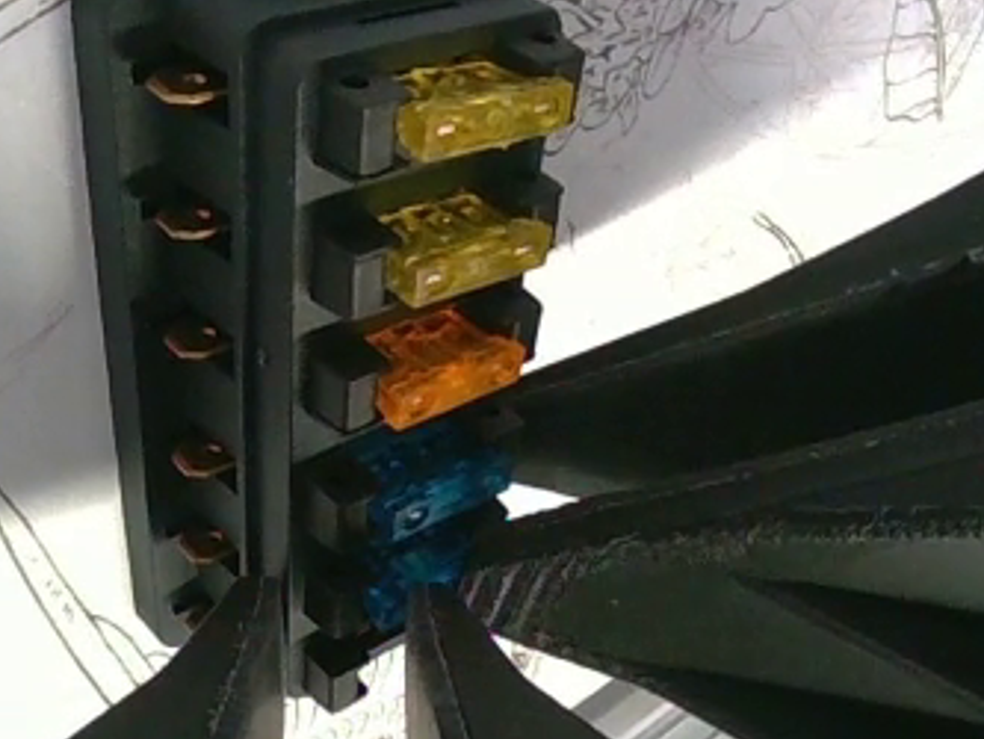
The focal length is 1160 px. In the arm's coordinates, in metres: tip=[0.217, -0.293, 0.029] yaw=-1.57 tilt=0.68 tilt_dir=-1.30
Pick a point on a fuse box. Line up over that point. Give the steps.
Fuse box: pixel (329, 90)
Going straight down, the gripper lands at: (310, 601)
Offset right in the picture ≈ 0.004 m
Offset up in the picture ≈ 0.068 m
Picture right, in the arm's axes = (cos(yaw), sin(yaw)) = (cos(-1.57), sin(-1.57)) = (0.001, -1.000)
Picture up, in the arm's axes = (-sin(yaw), cos(yaw)) = (1.000, 0.001)
Move = offset right × picture right + offset up × picture up = 0.004 × (0.001, -1.000) + 0.068 × (1.000, 0.001) = (0.068, -0.004) m
Goal = tip + move = (0.217, -0.293) + (0.068, -0.004) = (0.285, -0.297) m
Distance to move = √(0.068² + (-0.004)²) = 0.068 m
Lined up before moving (within 0.02 m)? 0.068 ≥ 0.02, so no
